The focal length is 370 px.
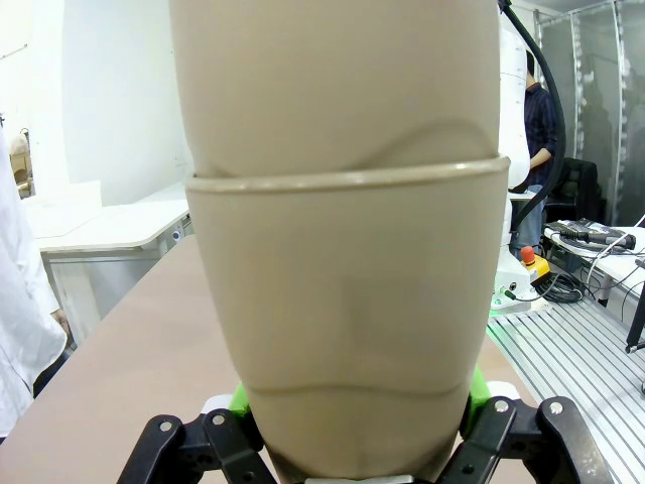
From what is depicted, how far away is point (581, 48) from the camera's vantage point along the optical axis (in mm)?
2617

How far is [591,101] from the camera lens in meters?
2.69

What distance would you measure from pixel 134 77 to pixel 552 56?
162.01 inches

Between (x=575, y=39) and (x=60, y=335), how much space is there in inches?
171.42

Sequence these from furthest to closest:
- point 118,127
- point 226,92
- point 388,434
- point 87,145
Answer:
1. point 118,127
2. point 87,145
3. point 388,434
4. point 226,92

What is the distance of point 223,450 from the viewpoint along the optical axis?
0.08 metres

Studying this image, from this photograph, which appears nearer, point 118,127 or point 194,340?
point 194,340

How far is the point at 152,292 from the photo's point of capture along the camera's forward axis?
2.077 ft

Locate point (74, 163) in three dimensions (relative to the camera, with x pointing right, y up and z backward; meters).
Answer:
(-1.474, 0.498, -1.771)

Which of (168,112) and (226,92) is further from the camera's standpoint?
(168,112)

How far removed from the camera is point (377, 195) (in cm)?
5.7

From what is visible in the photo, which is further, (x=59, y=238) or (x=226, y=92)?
(x=59, y=238)

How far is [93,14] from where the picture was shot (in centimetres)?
167.8

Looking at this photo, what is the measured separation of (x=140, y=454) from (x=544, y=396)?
2.094 feet

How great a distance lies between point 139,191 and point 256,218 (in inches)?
112.95

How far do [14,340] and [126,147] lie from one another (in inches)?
91.34

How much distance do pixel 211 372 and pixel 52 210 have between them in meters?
1.09

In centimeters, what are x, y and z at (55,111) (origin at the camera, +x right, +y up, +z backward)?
(-150.4, 76.8, -156.0)

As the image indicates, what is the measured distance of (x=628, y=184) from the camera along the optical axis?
242.5 cm

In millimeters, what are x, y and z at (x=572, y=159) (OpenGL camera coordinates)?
(2085, 737, -2495)

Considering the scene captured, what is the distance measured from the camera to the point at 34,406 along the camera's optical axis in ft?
1.04

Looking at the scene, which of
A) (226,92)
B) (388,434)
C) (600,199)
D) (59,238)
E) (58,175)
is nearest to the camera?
(226,92)

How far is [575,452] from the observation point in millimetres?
62
